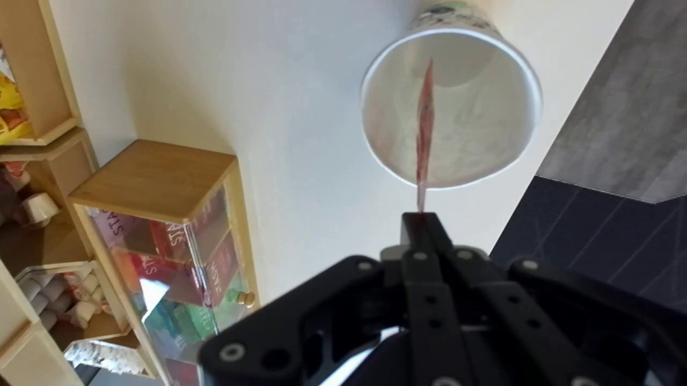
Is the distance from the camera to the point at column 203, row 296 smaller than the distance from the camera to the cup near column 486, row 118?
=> no
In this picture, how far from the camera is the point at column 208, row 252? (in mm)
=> about 352 mm
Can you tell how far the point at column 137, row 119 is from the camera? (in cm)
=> about 38.8 cm
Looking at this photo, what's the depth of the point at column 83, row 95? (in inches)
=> about 15.0 in
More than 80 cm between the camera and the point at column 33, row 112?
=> no
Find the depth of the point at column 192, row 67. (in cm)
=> about 34.0 cm
